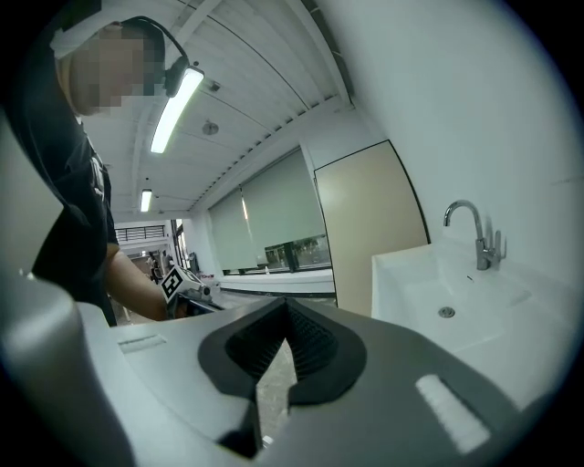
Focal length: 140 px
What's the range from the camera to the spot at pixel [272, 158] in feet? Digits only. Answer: 8.3
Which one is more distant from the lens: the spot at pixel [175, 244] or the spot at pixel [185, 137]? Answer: spot at pixel [175, 244]
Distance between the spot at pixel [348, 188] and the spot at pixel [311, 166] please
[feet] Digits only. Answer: 3.0
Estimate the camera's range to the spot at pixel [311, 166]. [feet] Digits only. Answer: 6.5
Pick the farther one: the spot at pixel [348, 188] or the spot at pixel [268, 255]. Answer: spot at pixel [268, 255]
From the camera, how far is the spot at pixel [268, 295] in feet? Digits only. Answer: 9.1
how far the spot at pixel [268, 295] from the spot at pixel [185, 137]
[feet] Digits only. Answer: 10.8
